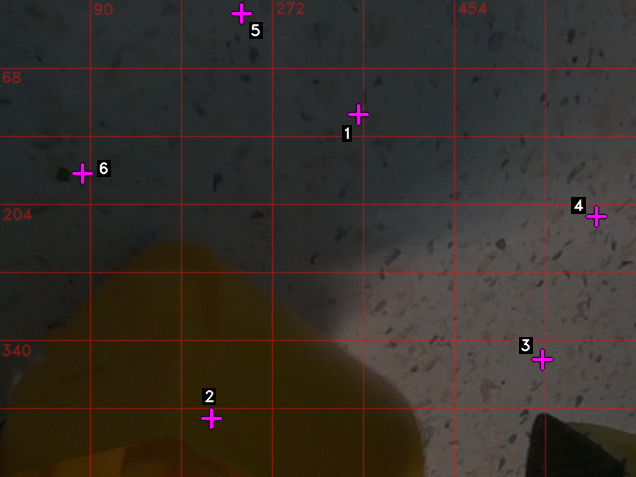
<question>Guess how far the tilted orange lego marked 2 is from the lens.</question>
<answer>About 69 millimeters.</answer>
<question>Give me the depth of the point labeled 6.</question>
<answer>About 88 millimeters.</answer>
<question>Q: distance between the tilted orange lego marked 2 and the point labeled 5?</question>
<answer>About 53 millimeters.</answer>
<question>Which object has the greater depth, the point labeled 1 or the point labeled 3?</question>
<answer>The point labeled 3.</answer>
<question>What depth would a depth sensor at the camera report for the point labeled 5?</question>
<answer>About 90 millimeters.</answer>
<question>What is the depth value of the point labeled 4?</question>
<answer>About 146 millimeters.</answer>
